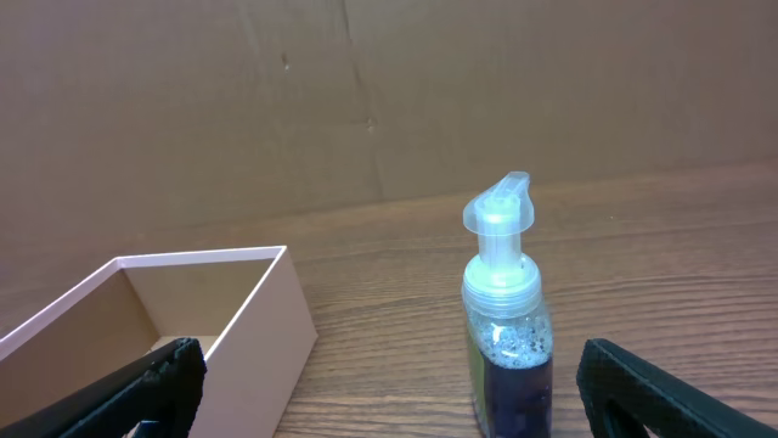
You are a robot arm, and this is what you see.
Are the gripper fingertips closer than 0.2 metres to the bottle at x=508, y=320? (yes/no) Yes.
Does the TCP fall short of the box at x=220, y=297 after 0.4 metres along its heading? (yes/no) No.
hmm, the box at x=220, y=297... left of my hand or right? left
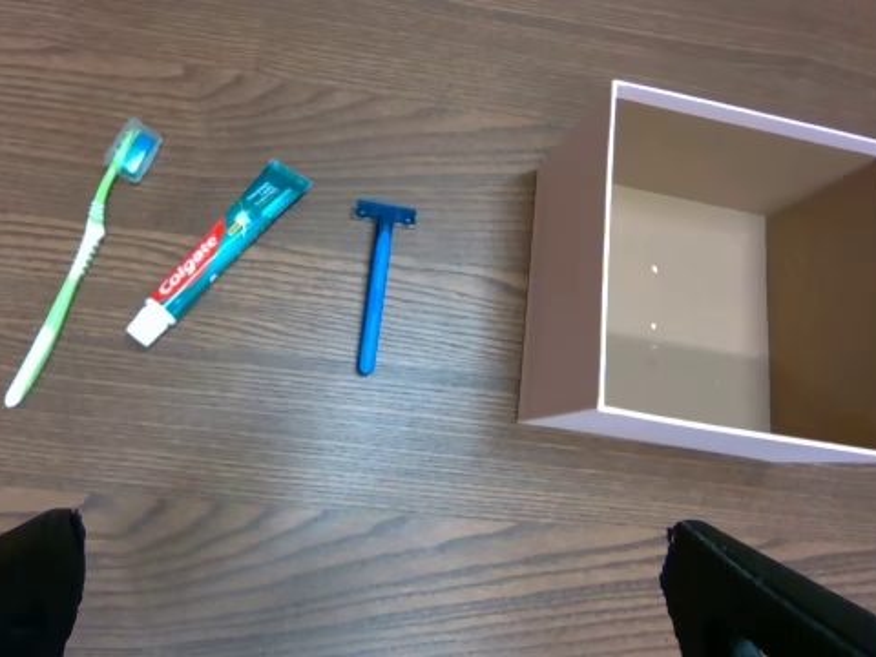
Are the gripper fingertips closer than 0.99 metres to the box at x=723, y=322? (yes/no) Yes.
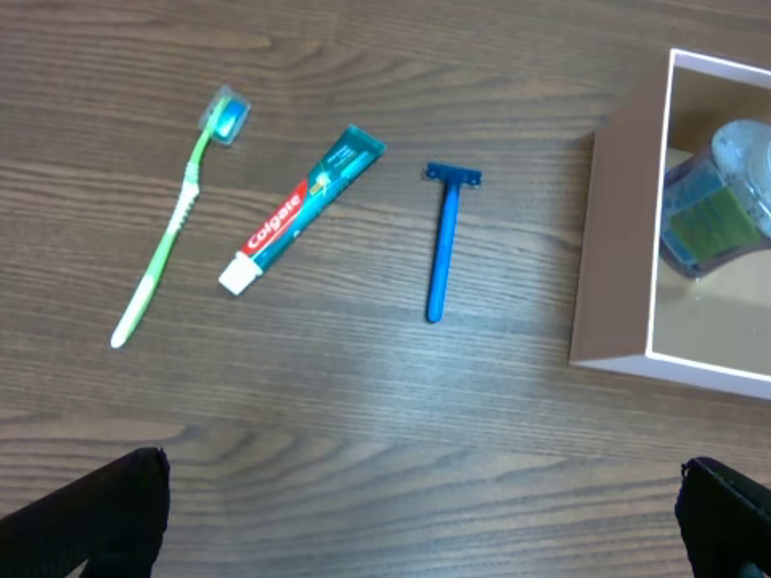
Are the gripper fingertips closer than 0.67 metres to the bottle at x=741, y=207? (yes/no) Yes.
